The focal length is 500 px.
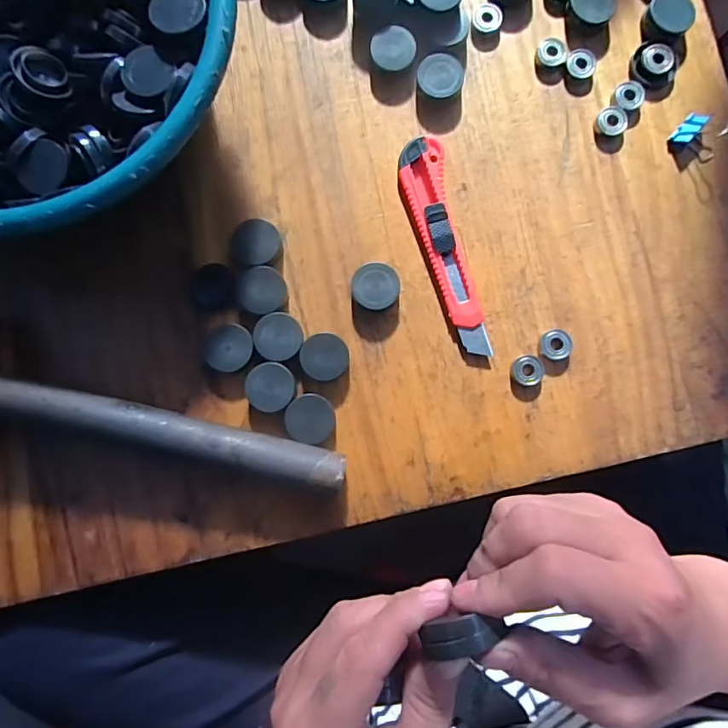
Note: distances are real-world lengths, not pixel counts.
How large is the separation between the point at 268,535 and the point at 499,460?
165mm

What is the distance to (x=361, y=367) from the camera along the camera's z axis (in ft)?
1.15

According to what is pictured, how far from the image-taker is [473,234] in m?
0.36

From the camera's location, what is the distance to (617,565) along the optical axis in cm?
17.4

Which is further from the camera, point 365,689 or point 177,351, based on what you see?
point 177,351

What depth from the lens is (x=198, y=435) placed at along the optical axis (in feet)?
1.03

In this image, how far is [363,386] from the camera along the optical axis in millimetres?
350

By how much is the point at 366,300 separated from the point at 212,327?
11.0 cm

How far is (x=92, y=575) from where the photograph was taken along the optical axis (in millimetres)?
338

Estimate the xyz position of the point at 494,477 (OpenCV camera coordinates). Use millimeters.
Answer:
(89, 78, 344)

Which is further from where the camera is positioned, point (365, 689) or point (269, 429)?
point (269, 429)

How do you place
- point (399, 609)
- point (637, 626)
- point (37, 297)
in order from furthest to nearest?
point (37, 297)
point (399, 609)
point (637, 626)

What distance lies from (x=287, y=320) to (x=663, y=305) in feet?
0.87

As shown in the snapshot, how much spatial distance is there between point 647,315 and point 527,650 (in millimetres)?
262

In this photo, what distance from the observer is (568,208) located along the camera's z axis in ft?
1.19

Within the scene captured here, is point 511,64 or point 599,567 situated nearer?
point 599,567

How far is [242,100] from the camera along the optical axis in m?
0.37

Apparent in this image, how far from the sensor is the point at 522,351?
1.154ft

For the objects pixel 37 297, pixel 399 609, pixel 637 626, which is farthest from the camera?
pixel 37 297

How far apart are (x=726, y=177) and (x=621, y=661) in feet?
1.16

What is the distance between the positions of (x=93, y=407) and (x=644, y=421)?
362mm

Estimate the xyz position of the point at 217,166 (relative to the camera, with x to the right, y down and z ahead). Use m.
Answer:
(-0.105, -0.142, 0.363)

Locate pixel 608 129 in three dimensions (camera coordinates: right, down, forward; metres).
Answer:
(0.176, -0.169, 0.364)
